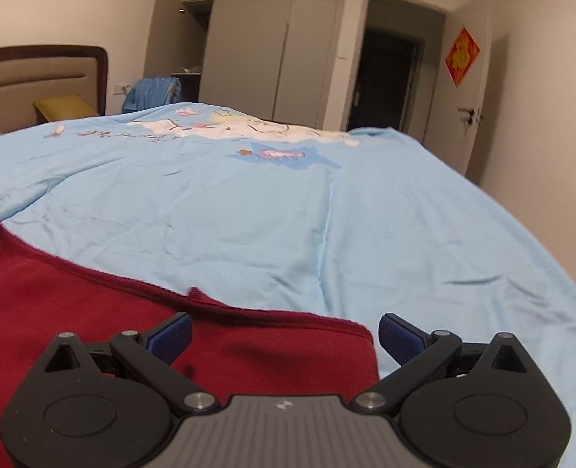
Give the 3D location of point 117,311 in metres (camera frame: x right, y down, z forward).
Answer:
(-0.119, 0.053, 0.173)

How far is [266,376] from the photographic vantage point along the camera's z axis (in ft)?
0.489

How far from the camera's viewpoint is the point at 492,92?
6.030ft

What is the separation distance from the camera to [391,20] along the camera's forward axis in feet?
9.539

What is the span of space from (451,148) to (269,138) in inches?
68.12

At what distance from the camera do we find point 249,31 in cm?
235.1

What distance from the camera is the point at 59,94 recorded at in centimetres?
130.0

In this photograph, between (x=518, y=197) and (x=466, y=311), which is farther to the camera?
(x=518, y=197)

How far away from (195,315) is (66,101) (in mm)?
1976

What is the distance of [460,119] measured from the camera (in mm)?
1831

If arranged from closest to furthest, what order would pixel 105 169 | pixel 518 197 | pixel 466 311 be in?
pixel 466 311
pixel 105 169
pixel 518 197

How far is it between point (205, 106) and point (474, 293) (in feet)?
5.468

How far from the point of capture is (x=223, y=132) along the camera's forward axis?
1026mm

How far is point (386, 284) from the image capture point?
27.3cm

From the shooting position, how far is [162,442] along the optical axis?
4.0cm

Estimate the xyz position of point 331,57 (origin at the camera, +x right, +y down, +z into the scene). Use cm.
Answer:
(41.3, -166.1, 236.5)

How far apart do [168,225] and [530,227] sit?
1982mm

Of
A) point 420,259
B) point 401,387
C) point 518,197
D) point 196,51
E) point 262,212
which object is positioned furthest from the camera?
point 196,51

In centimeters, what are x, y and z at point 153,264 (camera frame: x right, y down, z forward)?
(-12.6, 2.8, 25.3)

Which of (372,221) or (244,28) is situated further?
(244,28)

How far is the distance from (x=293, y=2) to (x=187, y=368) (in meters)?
3.071

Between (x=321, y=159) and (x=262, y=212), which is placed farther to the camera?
(x=321, y=159)

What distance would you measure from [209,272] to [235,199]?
0.604 ft
